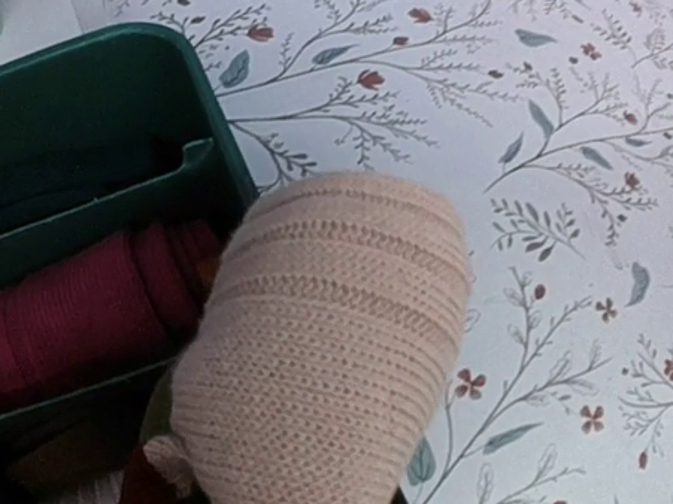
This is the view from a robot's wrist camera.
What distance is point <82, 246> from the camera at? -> The depth is 16.3 centimeters.
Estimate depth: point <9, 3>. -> It's roughly 23.9 centimeters from the lens.
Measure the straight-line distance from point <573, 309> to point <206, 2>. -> The distance is about 28.4 centimeters.
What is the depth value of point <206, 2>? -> The camera is 29.7 centimeters from point <206, 2>.
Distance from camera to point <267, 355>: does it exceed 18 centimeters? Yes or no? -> No
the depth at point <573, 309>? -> Roughly 22.8 centimeters from the viewpoint.
